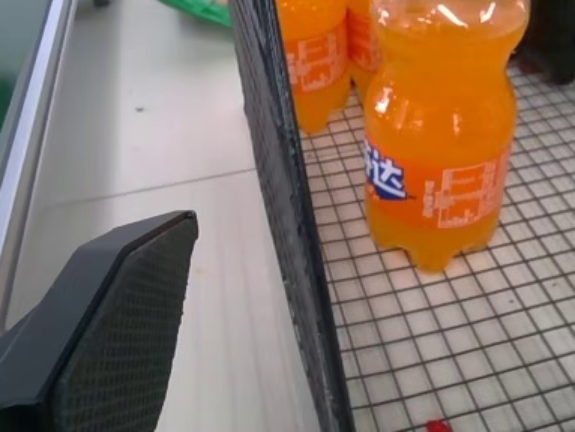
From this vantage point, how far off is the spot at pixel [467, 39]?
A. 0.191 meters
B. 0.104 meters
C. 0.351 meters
A
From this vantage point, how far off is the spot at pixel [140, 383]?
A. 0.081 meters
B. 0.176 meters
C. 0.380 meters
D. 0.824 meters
A
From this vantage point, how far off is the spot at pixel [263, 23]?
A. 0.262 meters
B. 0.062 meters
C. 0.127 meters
C
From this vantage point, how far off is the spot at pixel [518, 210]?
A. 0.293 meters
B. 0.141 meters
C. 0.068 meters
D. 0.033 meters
A
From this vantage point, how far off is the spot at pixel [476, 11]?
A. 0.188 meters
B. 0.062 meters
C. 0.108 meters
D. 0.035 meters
A
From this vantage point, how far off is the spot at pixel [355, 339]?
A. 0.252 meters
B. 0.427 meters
A
